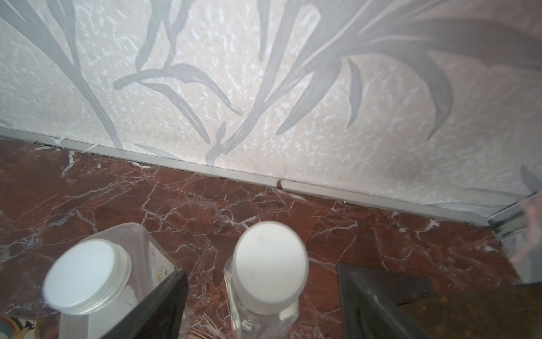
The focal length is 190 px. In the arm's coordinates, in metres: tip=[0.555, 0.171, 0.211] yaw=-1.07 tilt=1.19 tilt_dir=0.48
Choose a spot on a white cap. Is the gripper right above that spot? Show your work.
White cap: at (82, 273)
Where the gripper would land: (266, 279)
Error right in the image ≈ -0.115 m
Error up in the image ≈ 0.009 m
Image right, in the arm's axes = (cos(yaw), sin(yaw)) = (cos(-1.07), sin(-1.07)) = (0.480, -0.877)
Image up, in the arm's axes = (-sin(yaw), cos(yaw)) = (0.877, 0.480)
Move = error right × image right + error up × image up = -0.115 × (0.480, -0.877) + 0.009 × (0.877, 0.480) = (-0.047, 0.105) m
New position = tip + move = (0.555, 0.171) + (-0.047, 0.105) = (0.508, 0.276) m
Distance to move = √((-0.047)² + 0.105²) = 0.115 m
Lined up (within 0.02 m)? 0.115 ≥ 0.02, so no
